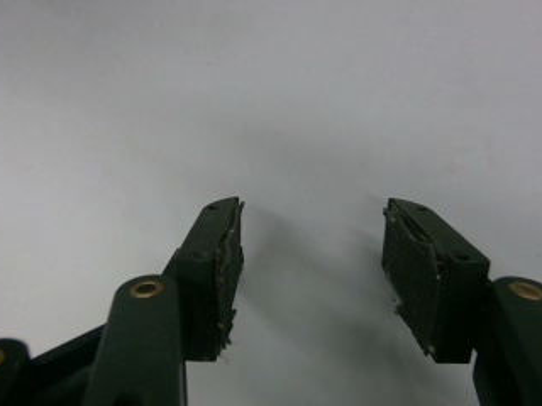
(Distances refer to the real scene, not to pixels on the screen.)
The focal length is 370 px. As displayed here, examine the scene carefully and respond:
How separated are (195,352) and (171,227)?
54 mm

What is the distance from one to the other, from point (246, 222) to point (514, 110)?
10.3 centimetres

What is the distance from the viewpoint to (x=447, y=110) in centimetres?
13.0

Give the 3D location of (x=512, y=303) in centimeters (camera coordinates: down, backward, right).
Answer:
(1.7, -6.2, 4.2)

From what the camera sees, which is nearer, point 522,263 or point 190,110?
point 522,263

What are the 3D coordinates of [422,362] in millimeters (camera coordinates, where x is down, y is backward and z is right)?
(45, -101, 42)

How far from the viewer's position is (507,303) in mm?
62

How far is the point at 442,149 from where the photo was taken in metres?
0.125

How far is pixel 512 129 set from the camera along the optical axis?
126 mm

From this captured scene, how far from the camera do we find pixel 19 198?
0.416ft

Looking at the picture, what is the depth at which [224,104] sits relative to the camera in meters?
0.137

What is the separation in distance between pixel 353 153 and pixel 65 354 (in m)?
0.099

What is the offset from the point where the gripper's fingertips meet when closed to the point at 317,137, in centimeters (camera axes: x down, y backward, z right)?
(-2.9, -1.7, 0.5)

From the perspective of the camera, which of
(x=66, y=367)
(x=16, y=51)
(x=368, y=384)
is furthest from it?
(x=16, y=51)

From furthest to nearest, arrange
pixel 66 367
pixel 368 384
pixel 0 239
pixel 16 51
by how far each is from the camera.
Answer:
pixel 16 51 → pixel 0 239 → pixel 368 384 → pixel 66 367

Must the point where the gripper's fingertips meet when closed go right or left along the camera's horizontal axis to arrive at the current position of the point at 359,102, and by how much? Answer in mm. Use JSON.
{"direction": "right", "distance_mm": 21}

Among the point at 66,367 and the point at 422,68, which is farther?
the point at 422,68

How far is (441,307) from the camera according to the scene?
0.227 feet

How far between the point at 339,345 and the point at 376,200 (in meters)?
0.047

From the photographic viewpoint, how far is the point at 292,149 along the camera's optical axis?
128mm

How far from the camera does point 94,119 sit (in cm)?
13.8

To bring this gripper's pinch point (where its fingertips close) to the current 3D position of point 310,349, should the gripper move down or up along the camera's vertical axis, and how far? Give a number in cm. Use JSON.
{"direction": "down", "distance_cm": 3.5}

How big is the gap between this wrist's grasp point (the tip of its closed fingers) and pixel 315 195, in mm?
13

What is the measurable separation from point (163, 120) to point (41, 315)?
7.4cm

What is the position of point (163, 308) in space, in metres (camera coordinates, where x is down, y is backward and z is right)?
(0.018, -0.064, -0.019)

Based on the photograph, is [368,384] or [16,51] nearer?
[368,384]

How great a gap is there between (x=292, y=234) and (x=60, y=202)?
0.079 m
